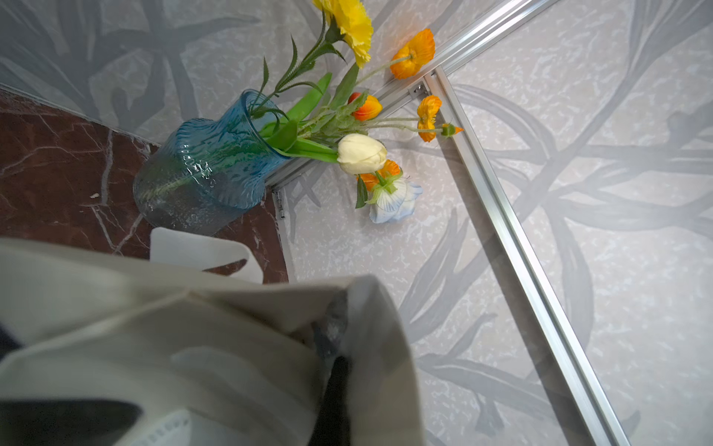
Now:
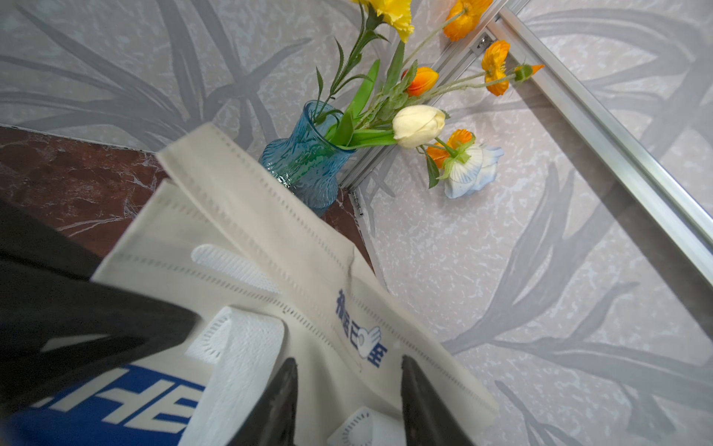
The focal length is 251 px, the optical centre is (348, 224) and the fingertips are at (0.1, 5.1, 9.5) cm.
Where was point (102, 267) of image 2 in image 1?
out of view
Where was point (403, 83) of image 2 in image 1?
[351, 106]
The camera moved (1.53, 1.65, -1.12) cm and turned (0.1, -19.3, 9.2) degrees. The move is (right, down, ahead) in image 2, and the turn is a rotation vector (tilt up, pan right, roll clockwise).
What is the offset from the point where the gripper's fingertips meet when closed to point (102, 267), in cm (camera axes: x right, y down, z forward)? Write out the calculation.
Same point in image 1: out of view, so can't triangulate
Estimated depth ≈ 7.9 cm
Right of the camera ≈ -7.8 cm
Down from the camera ≈ 1.2 cm
Offset = (right, down, depth) − fingertips = (-7.8, 1.2, 7.9) − (0.1, 5.1, 9.5) = (-7.9, -3.9, -1.6) cm
Is that point where the fingertips would close? no
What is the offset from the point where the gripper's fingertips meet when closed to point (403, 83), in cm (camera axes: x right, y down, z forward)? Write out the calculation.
Same point in image 1: (351, 106)
Lens distortion: small, but non-square pixels can throw off triangulation
Estimated depth ≈ 27.2 cm
Right of the camera ≈ 6.0 cm
Down from the camera ≈ -14.3 cm
Offset = (right, down, depth) − fingertips = (6.0, -14.3, 27.2) − (0.1, 5.1, 9.5) = (5.9, -19.4, 17.7) cm
Is that point where the fingertips would close? no
